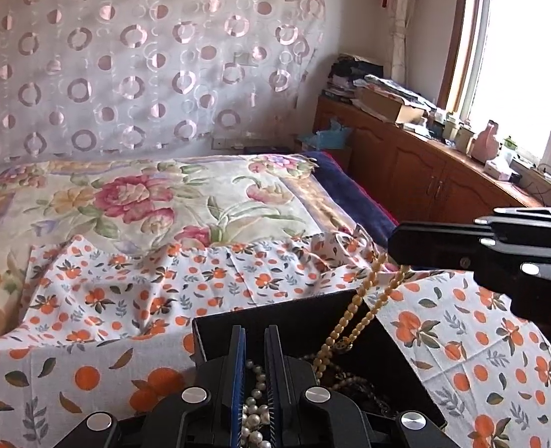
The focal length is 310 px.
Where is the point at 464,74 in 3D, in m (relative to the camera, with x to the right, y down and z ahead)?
(1.227, -0.997, 1.555)

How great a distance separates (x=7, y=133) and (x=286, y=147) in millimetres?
1895

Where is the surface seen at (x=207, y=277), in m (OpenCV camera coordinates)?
(-0.153, 0.119, 0.677)

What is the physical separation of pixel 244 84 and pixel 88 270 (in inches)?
63.96

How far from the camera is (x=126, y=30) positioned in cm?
136.5

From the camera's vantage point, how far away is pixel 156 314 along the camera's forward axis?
1.830 ft

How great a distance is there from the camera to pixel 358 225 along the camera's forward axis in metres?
0.929

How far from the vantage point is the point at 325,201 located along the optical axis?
1132 mm

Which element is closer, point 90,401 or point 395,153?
point 90,401

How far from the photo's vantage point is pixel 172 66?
1616mm

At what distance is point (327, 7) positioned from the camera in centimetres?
174.9

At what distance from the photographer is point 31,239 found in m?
0.641

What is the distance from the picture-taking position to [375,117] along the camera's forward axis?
1693mm

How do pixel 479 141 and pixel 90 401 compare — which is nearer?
pixel 90 401

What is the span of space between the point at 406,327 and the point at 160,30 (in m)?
1.886

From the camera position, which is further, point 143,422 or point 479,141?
point 479,141

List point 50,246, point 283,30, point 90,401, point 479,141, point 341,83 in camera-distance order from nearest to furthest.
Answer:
point 90,401
point 50,246
point 479,141
point 283,30
point 341,83

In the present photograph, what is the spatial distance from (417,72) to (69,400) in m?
2.300

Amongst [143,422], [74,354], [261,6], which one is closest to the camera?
[143,422]

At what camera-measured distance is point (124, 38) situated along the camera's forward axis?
4.551 feet

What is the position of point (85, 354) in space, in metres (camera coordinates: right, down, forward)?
(-0.150, 0.100, 0.195)

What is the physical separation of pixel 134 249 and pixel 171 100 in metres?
1.339

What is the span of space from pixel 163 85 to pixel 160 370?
1836 mm
